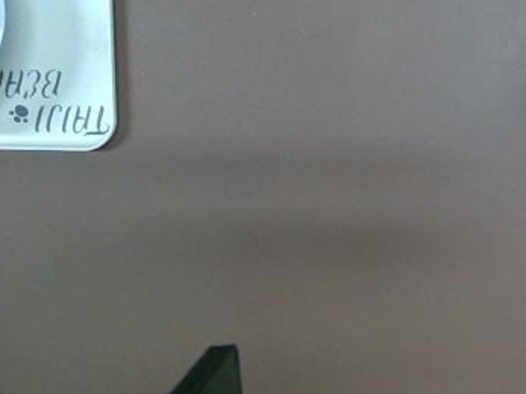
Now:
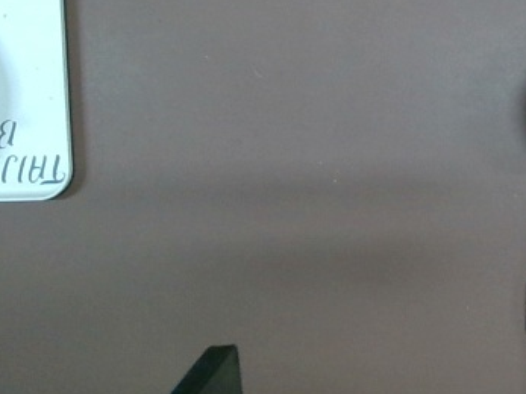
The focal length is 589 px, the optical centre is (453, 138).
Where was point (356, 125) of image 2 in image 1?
[402, 87]
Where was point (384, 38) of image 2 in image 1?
[433, 0]
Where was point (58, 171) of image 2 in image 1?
[102, 123]
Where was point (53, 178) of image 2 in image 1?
[97, 129]
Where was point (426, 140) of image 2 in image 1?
[472, 105]
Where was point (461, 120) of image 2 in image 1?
[508, 86]
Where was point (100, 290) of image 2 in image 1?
[141, 242]
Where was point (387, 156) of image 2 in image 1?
[431, 120]
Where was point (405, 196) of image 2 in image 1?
[448, 160]
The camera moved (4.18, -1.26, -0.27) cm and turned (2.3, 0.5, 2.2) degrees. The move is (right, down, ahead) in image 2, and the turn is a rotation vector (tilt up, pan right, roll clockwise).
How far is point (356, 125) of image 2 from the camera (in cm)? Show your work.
In image 1: (402, 87)
Lens distortion: small
Without the rotation = (402, 87) rotated by (-2.3, -0.5, -2.2) degrees = (395, 113)
Disparity in x = 395 - 356 = 39 px
Pixels from centre = 395 - 453 = -58 px
Depth = (focal length × move right - pixels from centre × move ahead) / disparity = (589 × 4.18 - (-58) × (-0.27)) / 39 = (2462.02 - 15.66) / 39 = 2446.36 / 39 = 62.7 cm
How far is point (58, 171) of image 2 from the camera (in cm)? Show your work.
In image 1: (102, 123)
Lens distortion: too large to triangulate
Depth ≈ 61.7 cm
